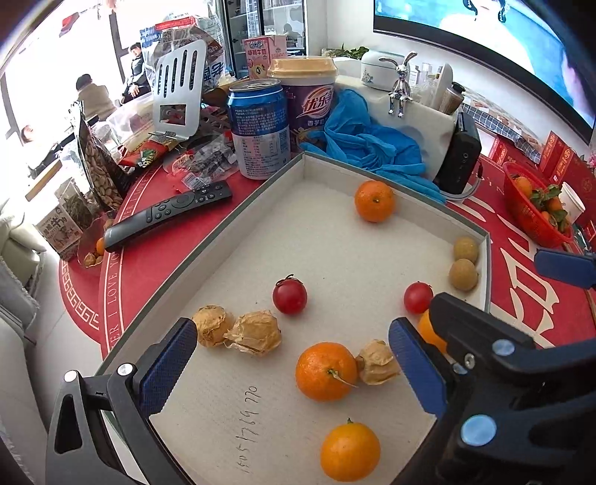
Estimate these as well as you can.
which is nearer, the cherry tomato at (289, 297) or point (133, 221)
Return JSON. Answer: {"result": "cherry tomato at (289, 297)"}
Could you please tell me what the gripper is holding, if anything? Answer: Nothing; its jaws are open.
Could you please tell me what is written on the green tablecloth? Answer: The tablecloth is actually red, and it has pale Chinese-style characters and patterns on it.
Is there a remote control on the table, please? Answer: Yes, a black remote control is lying on the table.
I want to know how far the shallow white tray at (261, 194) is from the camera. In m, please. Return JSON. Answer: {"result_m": 0.188}
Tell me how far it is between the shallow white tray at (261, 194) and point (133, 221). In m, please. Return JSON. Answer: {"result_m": 0.143}
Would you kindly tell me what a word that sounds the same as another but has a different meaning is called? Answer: It is called a homophone, such as "pear" and "pair".
